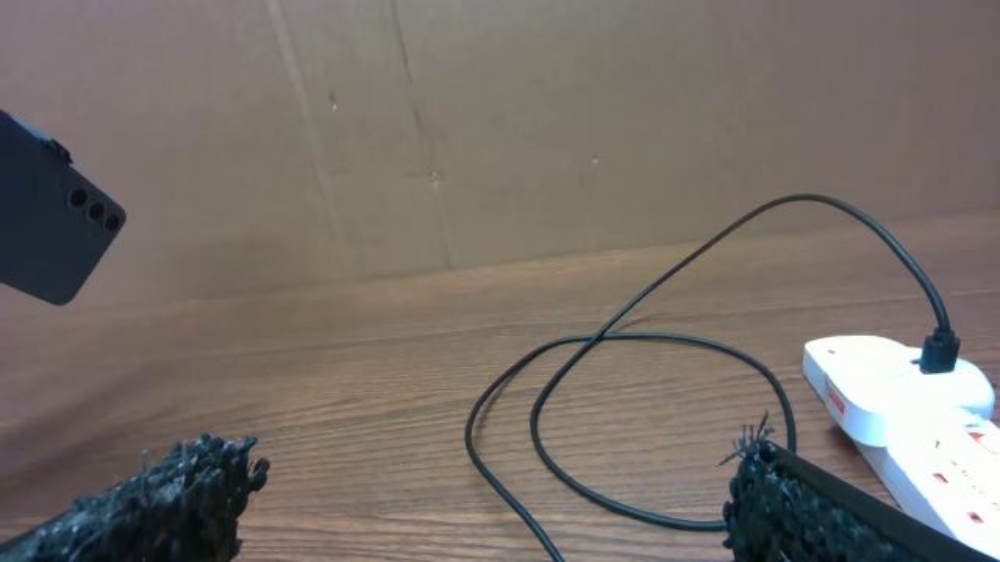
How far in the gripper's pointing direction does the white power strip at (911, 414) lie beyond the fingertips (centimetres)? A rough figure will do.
14
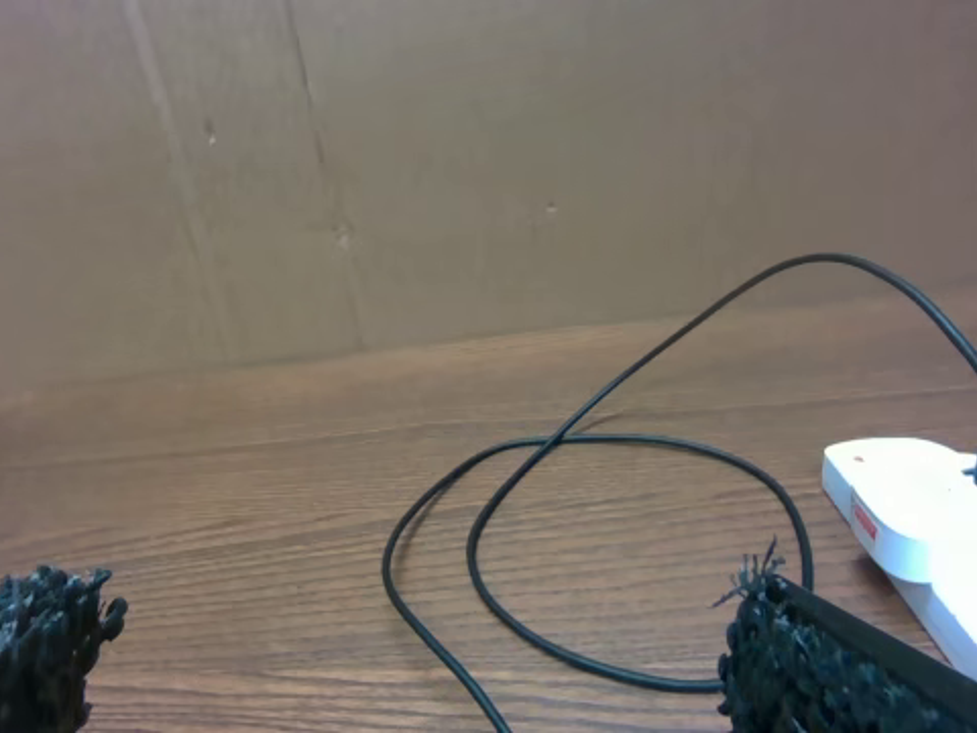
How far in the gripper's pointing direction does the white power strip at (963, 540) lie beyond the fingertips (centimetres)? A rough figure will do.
14
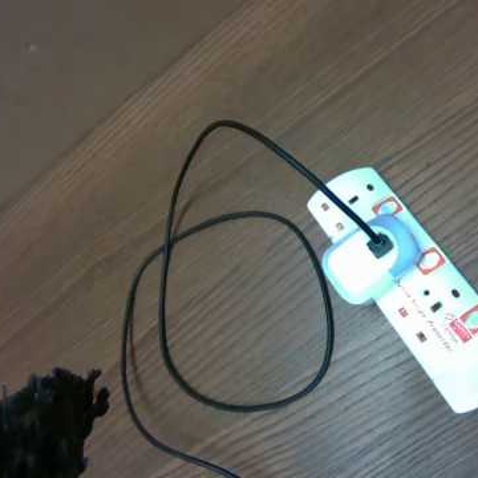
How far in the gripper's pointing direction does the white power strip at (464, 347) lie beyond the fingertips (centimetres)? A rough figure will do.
18
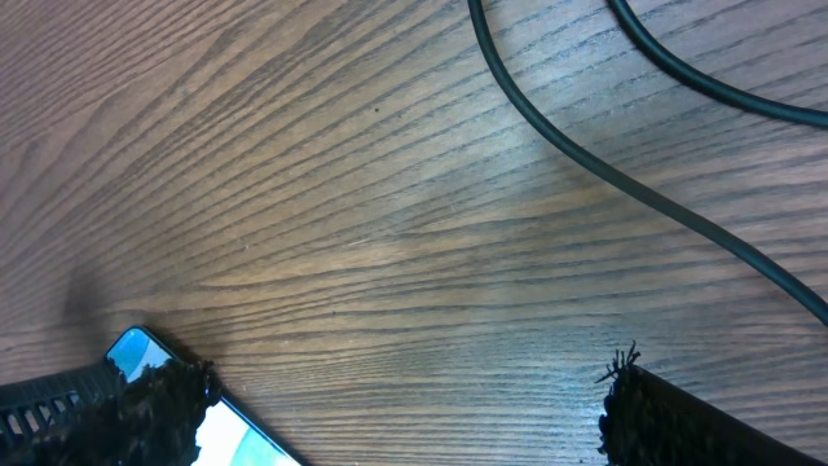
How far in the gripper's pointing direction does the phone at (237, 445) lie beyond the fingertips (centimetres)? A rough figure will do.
10
